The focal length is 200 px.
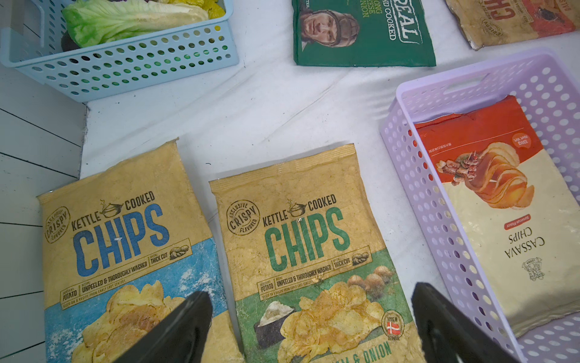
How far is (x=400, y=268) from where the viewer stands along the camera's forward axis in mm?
277

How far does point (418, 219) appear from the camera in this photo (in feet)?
0.939

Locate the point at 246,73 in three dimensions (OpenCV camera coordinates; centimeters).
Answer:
(-8.6, -17.2, 34.7)

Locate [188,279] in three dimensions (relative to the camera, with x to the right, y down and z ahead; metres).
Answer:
(-0.134, 0.114, 0.251)

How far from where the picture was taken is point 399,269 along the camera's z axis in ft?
0.909

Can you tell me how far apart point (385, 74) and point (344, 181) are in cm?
20.8

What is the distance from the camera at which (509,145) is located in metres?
0.308

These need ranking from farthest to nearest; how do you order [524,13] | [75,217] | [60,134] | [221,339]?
[524,13]
[60,134]
[75,217]
[221,339]

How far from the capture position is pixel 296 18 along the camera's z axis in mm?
368

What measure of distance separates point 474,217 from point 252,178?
31.6 centimetres

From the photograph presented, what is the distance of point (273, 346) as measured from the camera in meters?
0.240

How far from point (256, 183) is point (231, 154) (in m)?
0.061

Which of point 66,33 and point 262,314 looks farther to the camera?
point 66,33

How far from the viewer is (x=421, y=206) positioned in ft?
0.880

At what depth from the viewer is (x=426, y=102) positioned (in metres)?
0.291

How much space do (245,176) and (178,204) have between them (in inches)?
3.68

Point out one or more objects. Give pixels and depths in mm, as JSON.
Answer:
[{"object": "onion CHIPS bag", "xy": [313, 251], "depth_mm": 266}]
